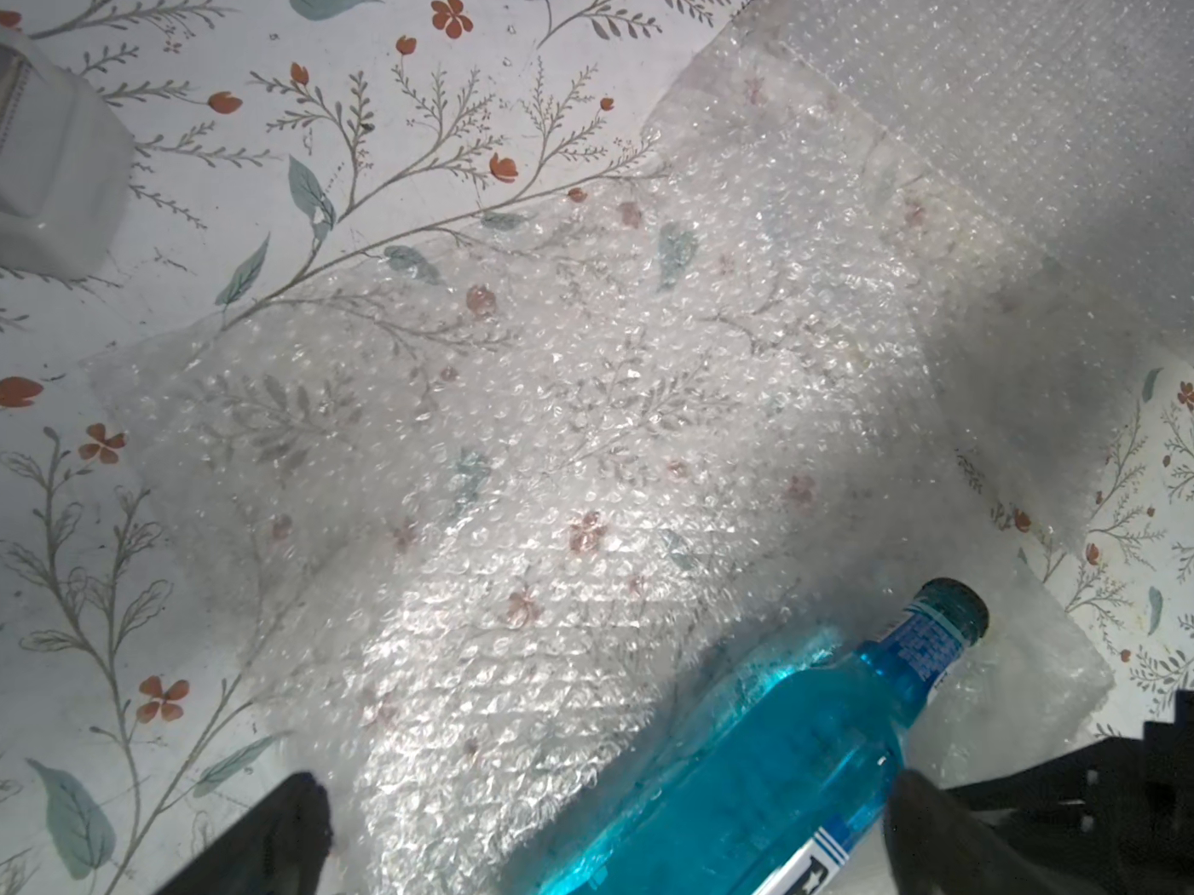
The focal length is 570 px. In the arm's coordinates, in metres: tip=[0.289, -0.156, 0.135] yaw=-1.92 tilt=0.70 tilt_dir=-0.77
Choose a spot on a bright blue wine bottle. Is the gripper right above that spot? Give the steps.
Bright blue wine bottle: at (723, 853)
Spot straight below the gripper: (493, 678)
Error right in the image: about 0.066 m
Error up in the image: about -0.046 m
Image right, in the arm's axes = (cos(yaw), sin(yaw)) = (cos(-1.92), sin(-1.92)) = (-0.342, -0.940)
Image up, in the arm's axes = (-sin(yaw), cos(yaw)) = (0.940, -0.342)
Move = error right * image right + error up * image up = 0.066 * (-0.342, -0.940) + (-0.046) * (0.940, -0.342) = (-0.066, -0.046) m
New position = tip + move = (0.289, -0.156) + (-0.066, -0.046) = (0.223, -0.202) m
Length of the move = sqrt((-0.066)^2 + (-0.046)^2) = 0.080 m
Lined up (within 0.02 m)? 0.080 >= 0.02, so no
